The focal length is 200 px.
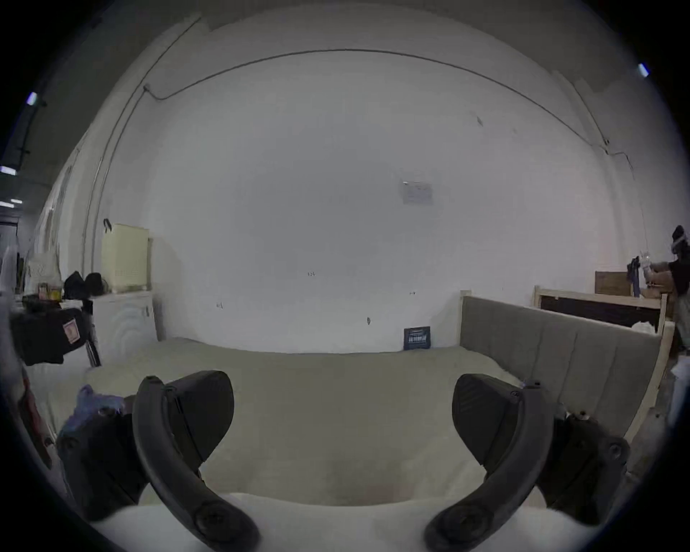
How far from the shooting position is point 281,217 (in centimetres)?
118.2

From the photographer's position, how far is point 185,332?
1.18m

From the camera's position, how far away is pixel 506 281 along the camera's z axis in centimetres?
118.6

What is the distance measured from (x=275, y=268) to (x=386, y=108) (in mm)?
1409

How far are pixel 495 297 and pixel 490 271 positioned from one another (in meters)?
0.18

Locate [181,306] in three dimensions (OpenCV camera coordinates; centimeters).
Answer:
(-120.8, 22.3, 118.3)

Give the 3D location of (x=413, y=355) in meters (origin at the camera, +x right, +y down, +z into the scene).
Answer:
(0.377, 0.439, 1.041)

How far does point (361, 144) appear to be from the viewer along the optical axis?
1174 millimetres

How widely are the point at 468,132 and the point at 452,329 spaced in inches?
59.62

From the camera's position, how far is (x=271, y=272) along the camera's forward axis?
118.3 cm

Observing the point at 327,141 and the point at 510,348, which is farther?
the point at 327,141

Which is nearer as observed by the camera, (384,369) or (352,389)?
(352,389)

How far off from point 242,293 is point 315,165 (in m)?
0.93

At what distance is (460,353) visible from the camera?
3.177ft

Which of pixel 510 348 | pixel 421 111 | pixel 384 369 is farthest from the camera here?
pixel 421 111

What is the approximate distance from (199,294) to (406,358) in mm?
1388

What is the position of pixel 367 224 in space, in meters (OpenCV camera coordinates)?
(0.130, -0.309, 1.182)

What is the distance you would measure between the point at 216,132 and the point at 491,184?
2.20m

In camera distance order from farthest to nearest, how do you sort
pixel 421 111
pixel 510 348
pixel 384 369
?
pixel 421 111 → pixel 384 369 → pixel 510 348

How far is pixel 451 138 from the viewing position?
1.16 m

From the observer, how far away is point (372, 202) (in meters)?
1.18

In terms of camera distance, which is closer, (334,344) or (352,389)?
(352,389)

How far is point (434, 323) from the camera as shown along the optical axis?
1.19 m
